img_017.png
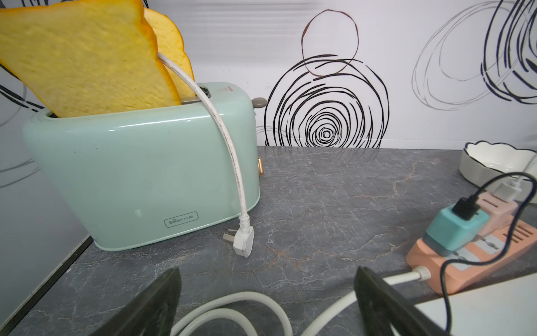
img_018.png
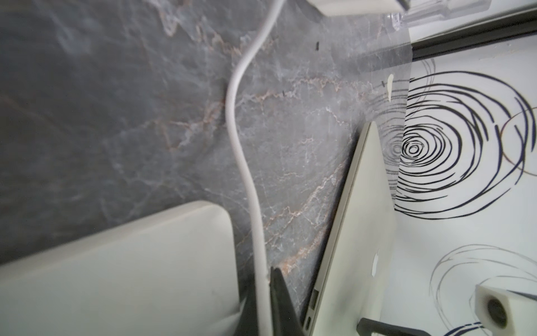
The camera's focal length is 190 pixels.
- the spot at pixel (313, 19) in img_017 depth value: 38.7 cm.
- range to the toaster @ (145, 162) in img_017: 18.7 cm.
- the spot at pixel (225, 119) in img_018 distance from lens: 7.5 cm.
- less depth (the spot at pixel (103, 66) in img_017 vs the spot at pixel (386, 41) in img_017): The spot at pixel (103, 66) in img_017.
